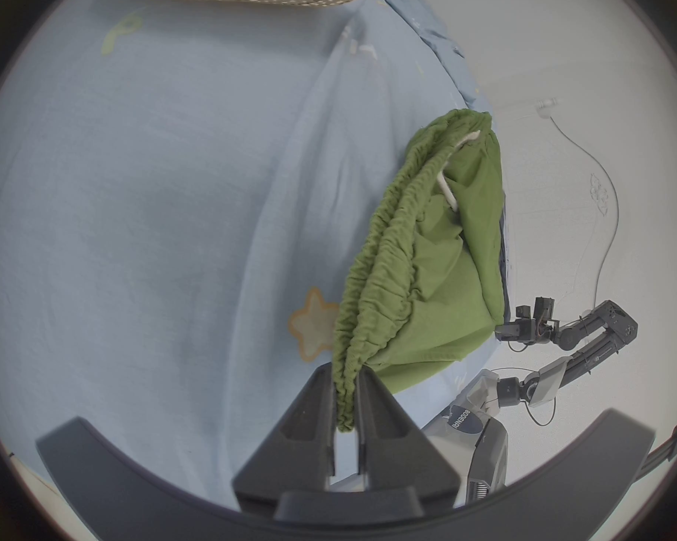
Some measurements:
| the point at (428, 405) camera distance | 7.7 in |
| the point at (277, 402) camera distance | 3.4 in |
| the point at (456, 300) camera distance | 6.2 in |
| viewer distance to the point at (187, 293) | 2.5 in |
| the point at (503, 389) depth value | 14.6 in |
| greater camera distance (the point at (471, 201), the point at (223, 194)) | the point at (471, 201) |
